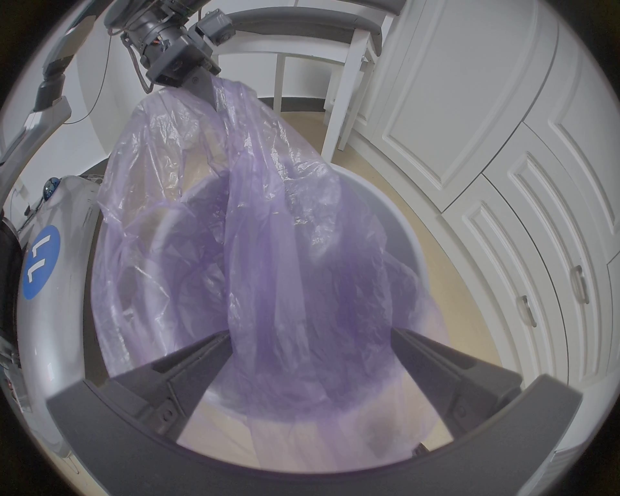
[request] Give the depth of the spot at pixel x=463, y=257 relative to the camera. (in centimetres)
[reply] 42 cm
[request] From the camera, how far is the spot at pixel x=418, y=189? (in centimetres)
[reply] 50 cm
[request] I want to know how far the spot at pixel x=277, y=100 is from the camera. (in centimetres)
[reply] 57 cm
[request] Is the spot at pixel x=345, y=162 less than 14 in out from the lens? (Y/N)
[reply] N
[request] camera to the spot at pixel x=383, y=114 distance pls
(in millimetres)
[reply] 484 mm
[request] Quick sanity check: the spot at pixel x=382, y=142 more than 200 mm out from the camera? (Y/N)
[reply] Y
